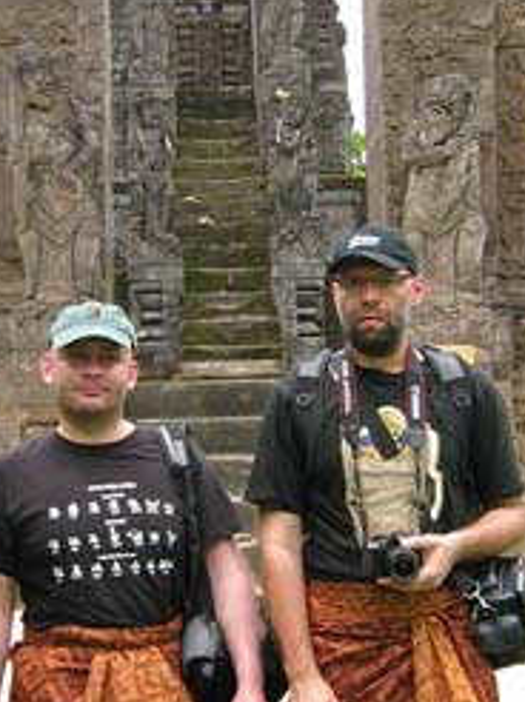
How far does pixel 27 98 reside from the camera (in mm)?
10090

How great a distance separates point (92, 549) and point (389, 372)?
2.24ft

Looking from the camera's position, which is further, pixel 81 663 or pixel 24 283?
pixel 24 283

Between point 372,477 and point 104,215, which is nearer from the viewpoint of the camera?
point 372,477

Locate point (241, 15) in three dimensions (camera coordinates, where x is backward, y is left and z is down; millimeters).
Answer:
(-17429, 238, -3663)

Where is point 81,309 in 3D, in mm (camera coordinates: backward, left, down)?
(-2981, 342, -78)

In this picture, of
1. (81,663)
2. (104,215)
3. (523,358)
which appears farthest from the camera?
(104,215)

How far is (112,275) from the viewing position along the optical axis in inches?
432

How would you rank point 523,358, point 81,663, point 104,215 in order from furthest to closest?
1. point 104,215
2. point 523,358
3. point 81,663

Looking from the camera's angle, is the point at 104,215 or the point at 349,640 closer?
the point at 349,640

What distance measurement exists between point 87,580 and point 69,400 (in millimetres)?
337

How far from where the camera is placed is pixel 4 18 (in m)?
11.0

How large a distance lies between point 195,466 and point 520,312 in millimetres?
8125

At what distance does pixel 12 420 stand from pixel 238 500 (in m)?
1.83

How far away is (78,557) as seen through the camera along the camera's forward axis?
9.56ft

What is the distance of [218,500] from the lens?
3.02 meters

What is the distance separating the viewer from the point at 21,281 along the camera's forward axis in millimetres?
10664

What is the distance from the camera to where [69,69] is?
1072 centimetres

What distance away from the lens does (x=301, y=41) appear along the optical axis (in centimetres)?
1580

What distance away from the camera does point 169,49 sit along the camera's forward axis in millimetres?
15489

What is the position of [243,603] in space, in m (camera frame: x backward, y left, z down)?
(-2.99, 0.04, 0.48)

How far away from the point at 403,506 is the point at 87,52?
28.5 ft

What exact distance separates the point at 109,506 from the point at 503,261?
8.91 m
